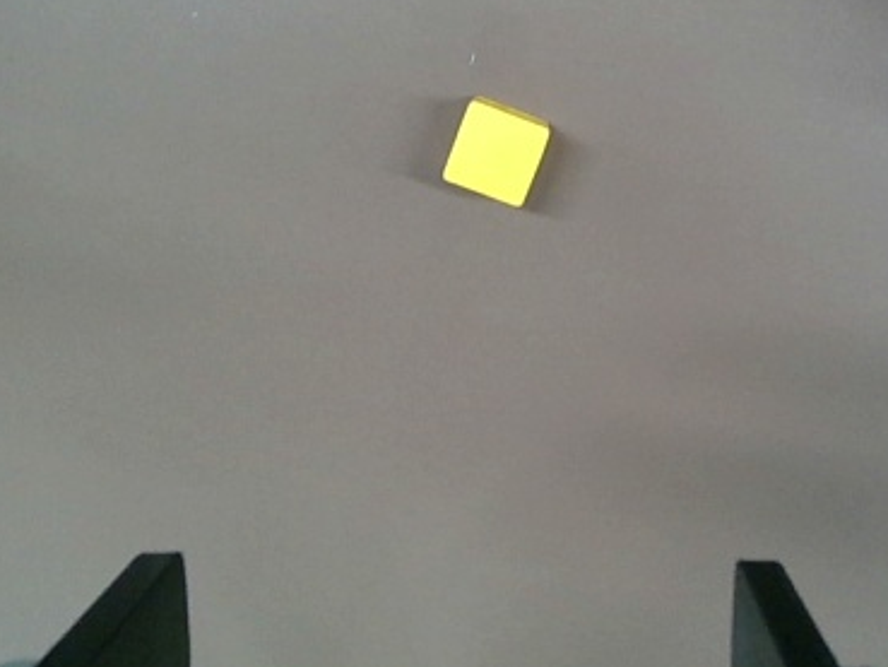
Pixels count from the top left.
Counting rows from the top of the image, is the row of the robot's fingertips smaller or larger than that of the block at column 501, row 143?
Larger.

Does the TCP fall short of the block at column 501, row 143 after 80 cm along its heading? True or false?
False.

